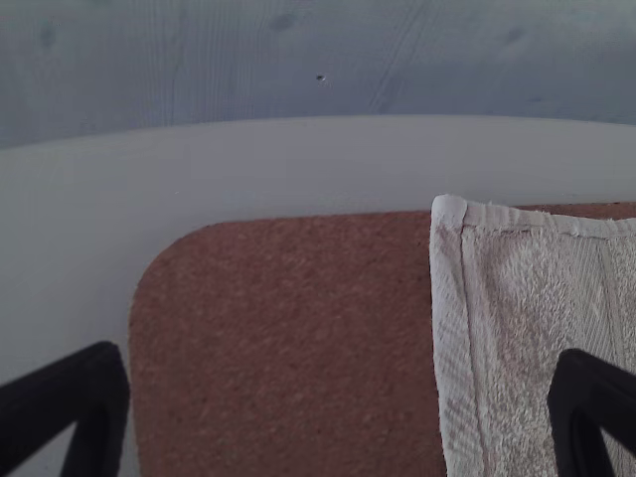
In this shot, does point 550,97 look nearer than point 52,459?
No

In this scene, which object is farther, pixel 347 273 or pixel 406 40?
pixel 406 40

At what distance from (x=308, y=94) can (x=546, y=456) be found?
1.752 feet

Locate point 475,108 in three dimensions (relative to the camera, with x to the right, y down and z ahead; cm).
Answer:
(18.0, -18.8, 70.3)

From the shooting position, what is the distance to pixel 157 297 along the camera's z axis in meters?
0.183

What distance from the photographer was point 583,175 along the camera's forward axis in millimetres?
246

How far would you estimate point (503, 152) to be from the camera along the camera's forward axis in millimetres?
240

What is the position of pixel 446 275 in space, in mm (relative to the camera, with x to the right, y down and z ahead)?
(39, 10, 204)

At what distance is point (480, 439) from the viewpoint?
18.1 centimetres

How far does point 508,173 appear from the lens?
0.773 ft

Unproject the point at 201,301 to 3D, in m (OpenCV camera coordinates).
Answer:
(-0.049, 0.019, 0.185)

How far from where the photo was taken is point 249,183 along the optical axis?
211 millimetres

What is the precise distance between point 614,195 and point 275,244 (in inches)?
6.69

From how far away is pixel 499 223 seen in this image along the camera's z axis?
0.717 feet

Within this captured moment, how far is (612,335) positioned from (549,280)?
4.0 cm

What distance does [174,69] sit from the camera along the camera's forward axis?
21.53 inches

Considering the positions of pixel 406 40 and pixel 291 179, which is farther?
pixel 406 40

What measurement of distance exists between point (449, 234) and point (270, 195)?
71 mm

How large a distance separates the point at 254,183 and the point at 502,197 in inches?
4.15

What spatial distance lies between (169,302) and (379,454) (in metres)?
0.089

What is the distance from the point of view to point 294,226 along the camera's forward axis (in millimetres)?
203

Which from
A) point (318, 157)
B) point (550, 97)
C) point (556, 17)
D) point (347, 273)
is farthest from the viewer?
point (550, 97)

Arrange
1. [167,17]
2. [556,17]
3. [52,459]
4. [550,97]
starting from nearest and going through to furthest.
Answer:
1. [52,459]
2. [167,17]
3. [556,17]
4. [550,97]
